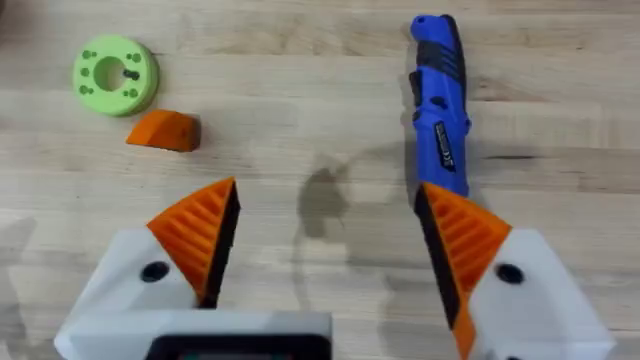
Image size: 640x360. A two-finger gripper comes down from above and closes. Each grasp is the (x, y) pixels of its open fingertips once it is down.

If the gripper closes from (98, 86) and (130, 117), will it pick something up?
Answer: No

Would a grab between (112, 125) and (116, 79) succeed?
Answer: Yes

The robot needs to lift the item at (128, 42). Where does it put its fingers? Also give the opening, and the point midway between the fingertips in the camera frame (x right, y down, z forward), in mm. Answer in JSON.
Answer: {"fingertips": [[103, 122], [119, 81]], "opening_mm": 49, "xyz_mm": [-240, -82, 411]}

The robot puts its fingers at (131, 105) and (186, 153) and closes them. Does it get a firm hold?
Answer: Yes

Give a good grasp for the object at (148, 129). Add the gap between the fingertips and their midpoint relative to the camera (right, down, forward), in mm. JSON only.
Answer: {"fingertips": [[142, 160], [177, 103]], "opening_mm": 64, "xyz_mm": [-159, -41, 352]}

